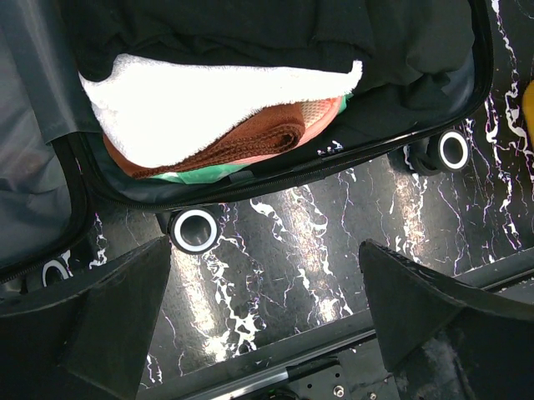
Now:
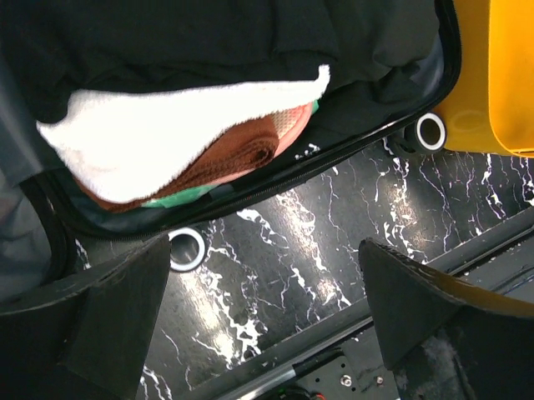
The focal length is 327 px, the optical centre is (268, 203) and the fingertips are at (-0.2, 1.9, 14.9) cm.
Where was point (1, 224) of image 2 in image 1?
[29, 179]
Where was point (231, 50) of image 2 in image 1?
[272, 33]
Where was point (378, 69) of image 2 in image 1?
[410, 73]
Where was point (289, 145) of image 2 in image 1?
[314, 137]
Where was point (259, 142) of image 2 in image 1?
[286, 126]
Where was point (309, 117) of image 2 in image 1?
[336, 113]
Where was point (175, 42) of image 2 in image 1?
[222, 18]
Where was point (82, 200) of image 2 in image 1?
[107, 165]
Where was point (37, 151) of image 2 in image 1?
[75, 111]
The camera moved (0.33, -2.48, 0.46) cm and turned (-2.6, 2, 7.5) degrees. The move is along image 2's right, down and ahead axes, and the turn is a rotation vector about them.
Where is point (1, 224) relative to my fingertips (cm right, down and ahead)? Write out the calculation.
Match in image 1: (29, 179)
Lens distortion: small
Corrected for the turn = (29, 179) rotated by (2.6, -2, -7.5) degrees = (8, 196)
Parallax in y = 196 − 224 = -28 px
Pixels from centre = 196 − 203 = -7 px
Depth = (focal length × move down − pixels from centre × move ahead) ÷ parallax = (327 × (-2.48) − (-7) × 0.46) ÷ (-28) = (-810.96 − (-3.22)) ÷ (-28) = -807.74 ÷ (-28) = 28.8 cm
Right of the camera ≈ -23.9 cm
Down from the camera ≈ 1.9 cm
From the fingertips = (right, down, depth) − fingertips = (-23.9, 1.9, 28.8) − (-0.2, 1.9, 14.9) = (-23.7, 0.0, 13.9) cm
Is that point where the fingertips would close? no
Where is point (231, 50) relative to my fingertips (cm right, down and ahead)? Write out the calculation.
Match in image 1: (272, 33)
Lens distortion: small
Corrected for the turn = (272, 33) rotated by (2.6, -2, -7.5) degrees = (237, 15)
Parallax in y = 15 − 50 = -35 px
Pixels from centre = 15 − 203 = -188 px
Depth = (focal length × move down − pixels from centre × move ahead) ÷ parallax = (327 × (-2.48) − (-188) × 0.46) ÷ (-35) = (-810.96 − (-86.48)) ÷ (-35) = -724.48 ÷ (-35) = 20.7 cm
Right of the camera = (x − centre x) × depth ÷ focal length = (231 − 268) × 20.7 ÷ 327 = -2.3 cm
Down from the camera = (y − centre y) × depth ÷ focal length = (50 − 203) × 20.7 ÷ 327 = -9.7 cm
From the fingertips = (right, down, depth) − fingertips = (-2.3, -9.7, 20.7) − (-0.2, 1.9, 14.9) = (-2.1, -11.6, 5.8) cm
Is that point where the fingertips would close? no
